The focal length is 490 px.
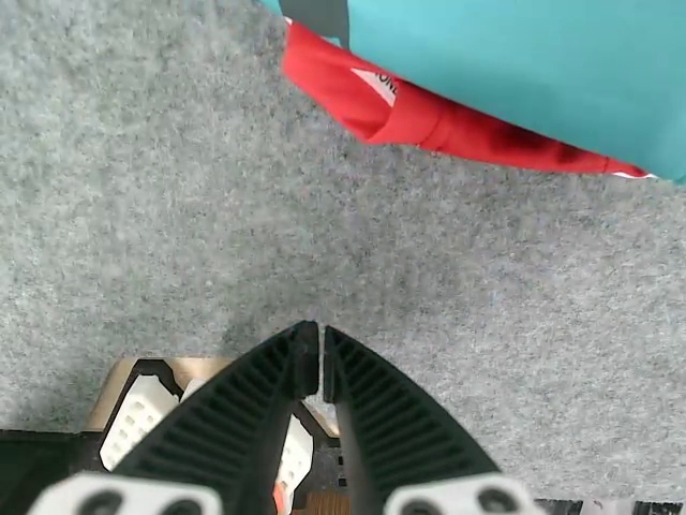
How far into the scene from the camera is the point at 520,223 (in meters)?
0.21

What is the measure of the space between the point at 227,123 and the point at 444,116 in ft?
0.30

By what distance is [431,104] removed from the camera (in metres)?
0.14

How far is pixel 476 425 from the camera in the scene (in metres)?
0.26

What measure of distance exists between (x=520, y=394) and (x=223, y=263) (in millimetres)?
159

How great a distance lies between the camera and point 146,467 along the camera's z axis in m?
0.08

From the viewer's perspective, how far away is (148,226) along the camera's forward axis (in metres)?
0.21

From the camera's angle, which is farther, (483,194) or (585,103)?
(483,194)

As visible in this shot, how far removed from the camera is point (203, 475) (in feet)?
0.26

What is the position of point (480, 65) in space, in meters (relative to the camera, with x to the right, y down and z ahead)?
(0.034, -0.046, 0.119)

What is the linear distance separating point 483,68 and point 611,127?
3.3cm

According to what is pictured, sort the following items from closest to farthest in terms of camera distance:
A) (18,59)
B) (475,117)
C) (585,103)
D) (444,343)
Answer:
(585,103), (475,117), (18,59), (444,343)

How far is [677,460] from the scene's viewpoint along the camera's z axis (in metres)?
0.26

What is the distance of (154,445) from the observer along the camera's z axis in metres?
0.09

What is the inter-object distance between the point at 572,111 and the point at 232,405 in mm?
103

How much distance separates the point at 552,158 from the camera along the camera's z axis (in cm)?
14.6

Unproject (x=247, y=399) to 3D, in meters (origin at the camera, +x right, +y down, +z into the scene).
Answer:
(-0.019, 0.030, 0.100)

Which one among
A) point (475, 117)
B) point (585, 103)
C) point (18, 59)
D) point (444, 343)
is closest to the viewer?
point (585, 103)

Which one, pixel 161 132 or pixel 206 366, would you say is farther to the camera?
pixel 206 366

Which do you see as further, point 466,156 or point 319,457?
point 319,457

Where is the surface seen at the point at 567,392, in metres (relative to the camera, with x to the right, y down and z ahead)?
(0.113, 0.068, 0.242)

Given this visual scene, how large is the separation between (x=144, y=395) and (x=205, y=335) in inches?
1.64

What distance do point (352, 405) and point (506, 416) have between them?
7.02 inches
